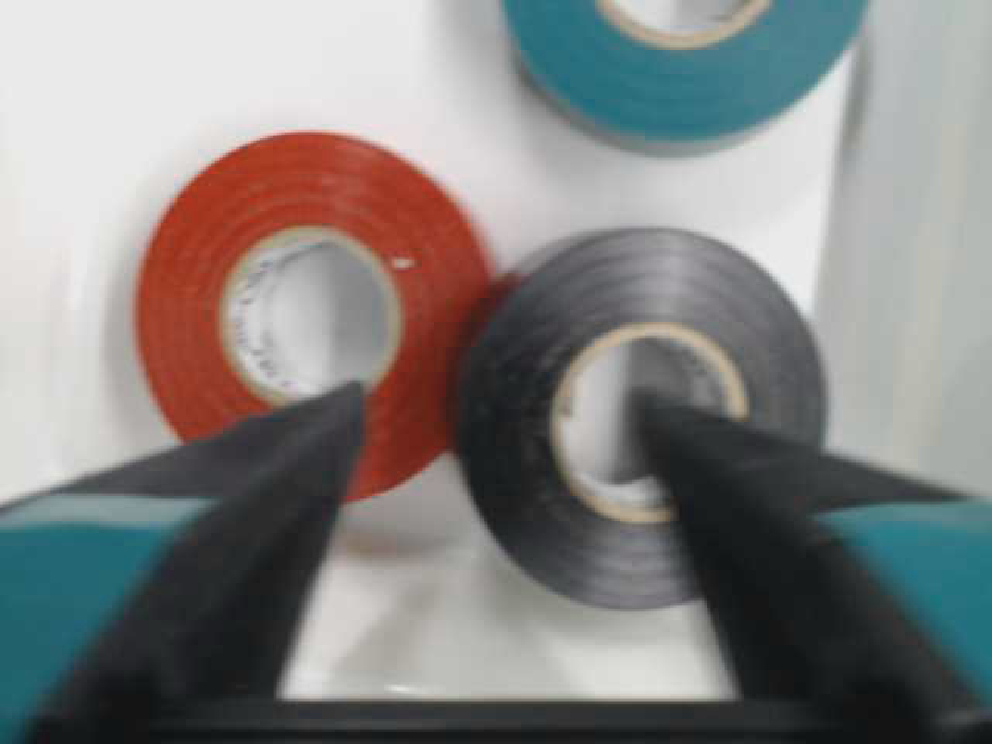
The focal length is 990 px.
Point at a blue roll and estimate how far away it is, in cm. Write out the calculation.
Pixel: (636, 84)
Opposite edges: (529, 72), (825, 72)
Span in pixels = 825 - 529 = 296 px
Real span ≈ 5.4 cm
Depth = focal length × real span / span in pixels = 990 × 5.4 / 296 = 18.1 cm
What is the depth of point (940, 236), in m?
0.190
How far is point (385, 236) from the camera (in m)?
0.190
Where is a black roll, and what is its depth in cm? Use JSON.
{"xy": [679, 290], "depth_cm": 17.4}
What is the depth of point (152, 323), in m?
0.198
